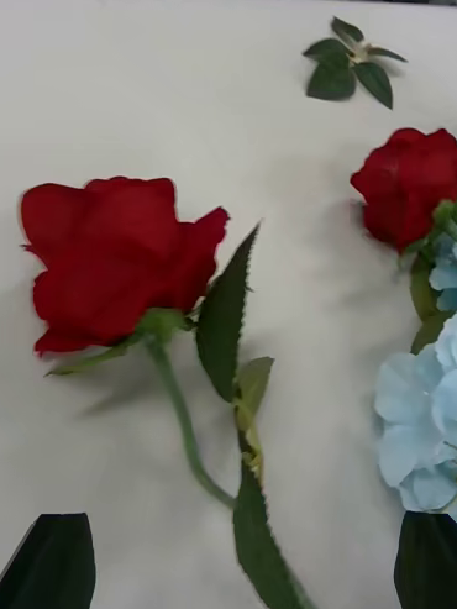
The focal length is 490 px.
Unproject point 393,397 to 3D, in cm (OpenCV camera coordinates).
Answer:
(8.1, 4.6, 23.7)

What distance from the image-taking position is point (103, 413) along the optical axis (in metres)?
0.211

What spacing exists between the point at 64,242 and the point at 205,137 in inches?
6.82

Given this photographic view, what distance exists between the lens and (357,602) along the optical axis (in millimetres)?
209

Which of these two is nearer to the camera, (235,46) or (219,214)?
(219,214)

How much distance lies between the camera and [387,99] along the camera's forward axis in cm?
44.2

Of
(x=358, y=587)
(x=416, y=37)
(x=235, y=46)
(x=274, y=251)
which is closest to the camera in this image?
(x=358, y=587)

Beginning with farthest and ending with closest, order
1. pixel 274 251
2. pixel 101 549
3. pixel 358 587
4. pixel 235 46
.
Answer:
pixel 235 46 → pixel 274 251 → pixel 358 587 → pixel 101 549

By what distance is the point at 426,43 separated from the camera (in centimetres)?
55.6

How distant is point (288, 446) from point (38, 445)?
0.364ft

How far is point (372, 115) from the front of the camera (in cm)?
42.1

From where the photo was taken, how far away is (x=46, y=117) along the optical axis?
282mm

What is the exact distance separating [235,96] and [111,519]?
0.297 meters

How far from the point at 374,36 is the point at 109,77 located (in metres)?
0.338

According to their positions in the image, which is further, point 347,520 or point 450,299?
point 450,299

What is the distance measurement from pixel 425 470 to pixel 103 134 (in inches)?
10.39

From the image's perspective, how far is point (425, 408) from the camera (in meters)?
0.220

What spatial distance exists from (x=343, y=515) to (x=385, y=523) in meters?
0.023

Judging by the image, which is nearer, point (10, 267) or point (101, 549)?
point (101, 549)

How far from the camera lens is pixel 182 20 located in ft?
1.265

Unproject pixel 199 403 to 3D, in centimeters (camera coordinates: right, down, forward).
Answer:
(-1.3, 4.6, 22.9)

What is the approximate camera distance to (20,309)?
0.723 ft

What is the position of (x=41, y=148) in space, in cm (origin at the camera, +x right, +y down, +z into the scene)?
(-10.4, -8.7, 26.9)
